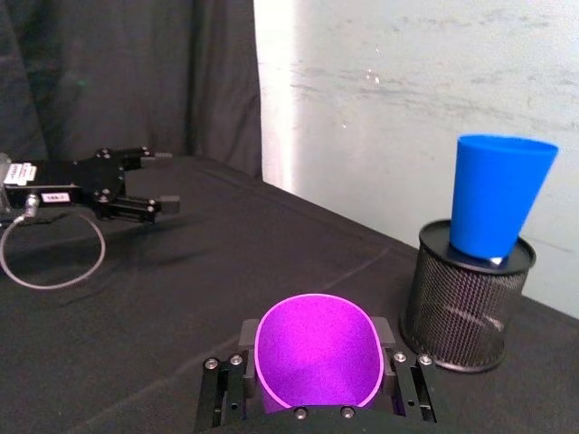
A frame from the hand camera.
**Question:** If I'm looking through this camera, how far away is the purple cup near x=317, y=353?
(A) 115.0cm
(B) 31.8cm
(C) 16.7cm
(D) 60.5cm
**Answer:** (C)

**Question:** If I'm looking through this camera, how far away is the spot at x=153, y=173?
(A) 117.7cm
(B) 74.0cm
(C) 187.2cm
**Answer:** (B)

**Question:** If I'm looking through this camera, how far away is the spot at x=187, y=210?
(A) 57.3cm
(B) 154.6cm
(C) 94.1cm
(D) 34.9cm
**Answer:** (A)

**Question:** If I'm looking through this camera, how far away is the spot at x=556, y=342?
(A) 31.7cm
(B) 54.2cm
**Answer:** (A)

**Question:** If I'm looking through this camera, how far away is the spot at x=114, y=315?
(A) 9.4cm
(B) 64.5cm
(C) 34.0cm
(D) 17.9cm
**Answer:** (C)

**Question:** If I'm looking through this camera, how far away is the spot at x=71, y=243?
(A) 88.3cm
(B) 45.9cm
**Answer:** (B)

